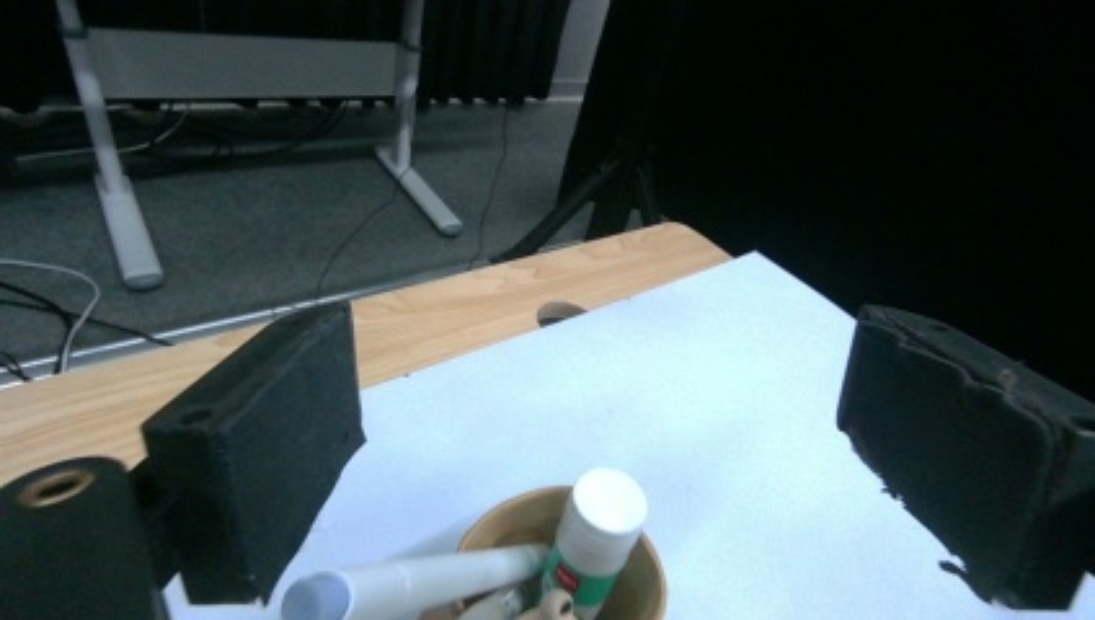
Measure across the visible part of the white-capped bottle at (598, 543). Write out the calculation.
Physical size ≈ 2.3 cm
Opposite edges: (561, 525), (625, 557)
Size in pixels = sqrt((625 - 561)^2 + (557 - 525)^2) = 72 px
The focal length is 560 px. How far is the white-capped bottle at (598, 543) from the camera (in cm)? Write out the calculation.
Distance = focal length * physical size / size in pixels = 560 * 2.3 / 72 = 17.9 cm
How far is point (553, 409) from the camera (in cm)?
34.9
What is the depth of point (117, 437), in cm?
28.6
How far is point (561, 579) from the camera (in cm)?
19.3
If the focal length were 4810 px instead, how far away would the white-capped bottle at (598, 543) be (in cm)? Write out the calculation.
Distance = focal length * physical size / size in pixels = 4810 * 2.3 / 72 = 153.7 cm
